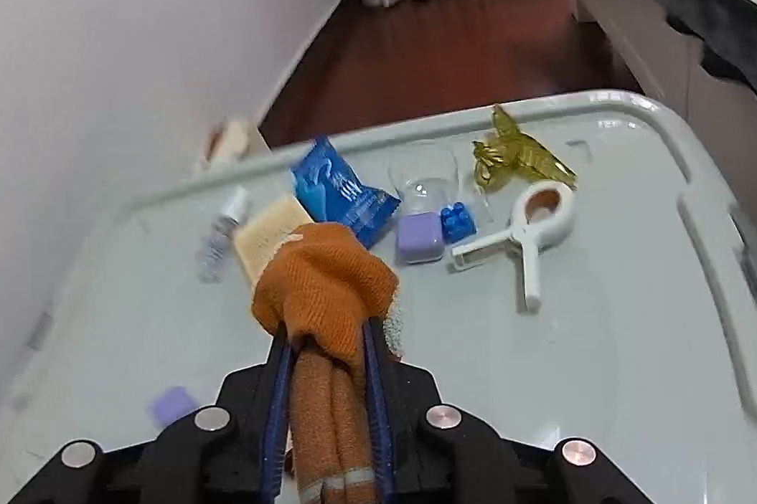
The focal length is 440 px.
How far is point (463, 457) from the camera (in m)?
0.065
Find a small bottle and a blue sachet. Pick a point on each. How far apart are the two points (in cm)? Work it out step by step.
Small bottle: pixel (216, 244), depth ≈ 37.1 cm
Blue sachet: pixel (327, 186), depth ≈ 34.2 cm
Offset in the image plane ≈ 10.7 cm
Depth offset = 37.1 - 34.2 = 2.9 cm
Distance = sqrt(offset in the image plane^2 + depth offset^2) = sqrt(10.7^2 + 2.9^2) = 11.1 cm
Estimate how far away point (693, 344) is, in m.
0.171
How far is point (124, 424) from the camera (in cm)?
28.2
